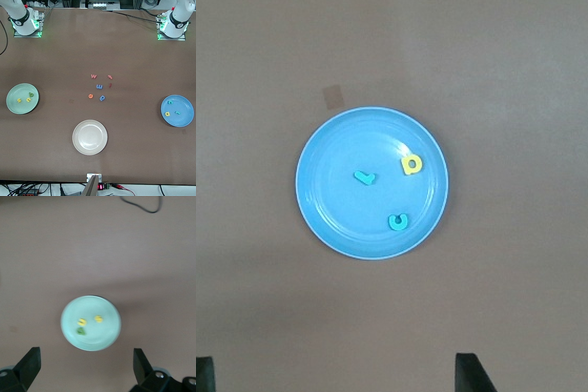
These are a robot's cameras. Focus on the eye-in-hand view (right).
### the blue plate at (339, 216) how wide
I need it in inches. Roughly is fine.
8 in

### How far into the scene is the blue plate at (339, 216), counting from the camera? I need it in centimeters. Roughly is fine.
55 cm

